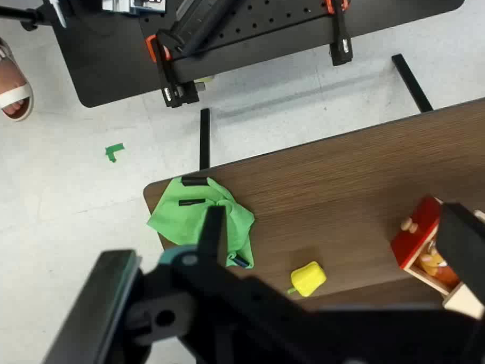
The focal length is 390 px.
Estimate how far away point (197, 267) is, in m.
0.11
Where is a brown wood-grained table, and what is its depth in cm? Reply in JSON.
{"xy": [348, 166], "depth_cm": 65.1}
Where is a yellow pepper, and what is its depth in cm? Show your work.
Location: (308, 278)
Edge pixels: (294, 269), (314, 291)
Span in pixels = sqrt((314 - 294)**2 + (291 - 269)**2) = 30 px
True span ~ 5.1 cm
Distance = focal length * true span / span in pixels = 390 * 5.1 / 30 = 66.3 cm
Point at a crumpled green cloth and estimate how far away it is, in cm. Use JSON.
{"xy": [181, 215], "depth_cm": 70.1}
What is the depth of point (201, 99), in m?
1.37
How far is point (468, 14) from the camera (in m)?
1.23
